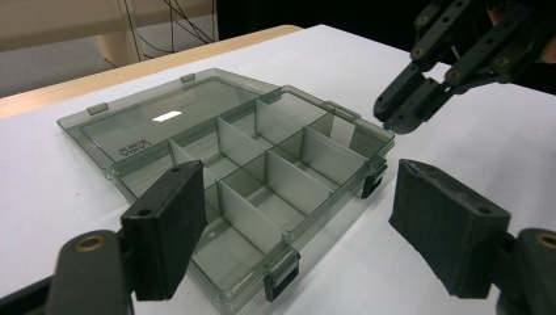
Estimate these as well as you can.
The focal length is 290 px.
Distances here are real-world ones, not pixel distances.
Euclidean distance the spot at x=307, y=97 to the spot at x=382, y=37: 76 centimeters.
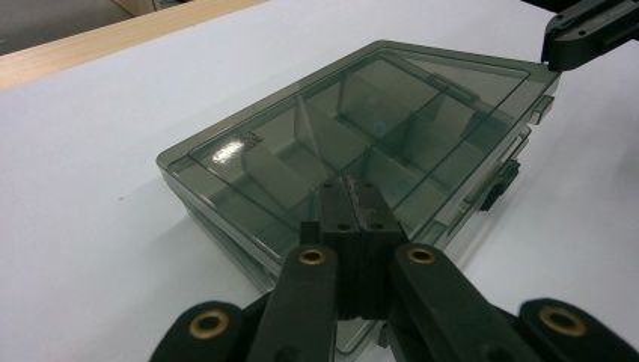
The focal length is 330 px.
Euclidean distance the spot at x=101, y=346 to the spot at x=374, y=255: 15 centimeters.
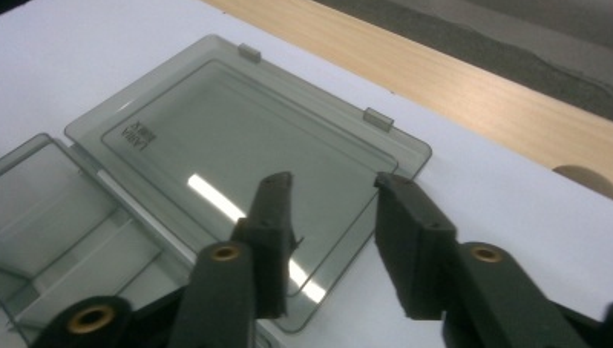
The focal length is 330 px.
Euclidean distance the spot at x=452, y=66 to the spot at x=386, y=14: 123 centimeters.
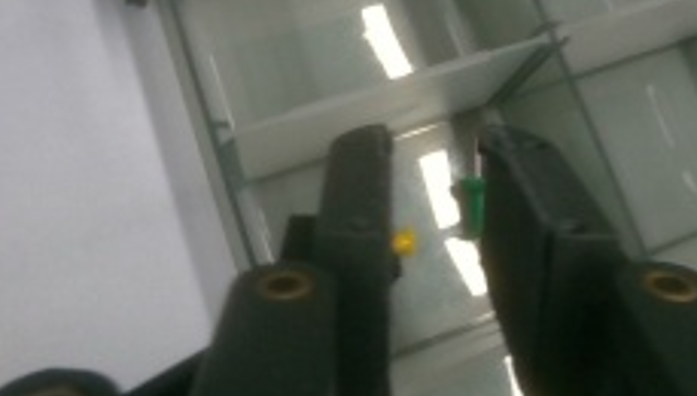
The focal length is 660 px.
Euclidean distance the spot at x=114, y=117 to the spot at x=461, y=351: 9 centimeters.
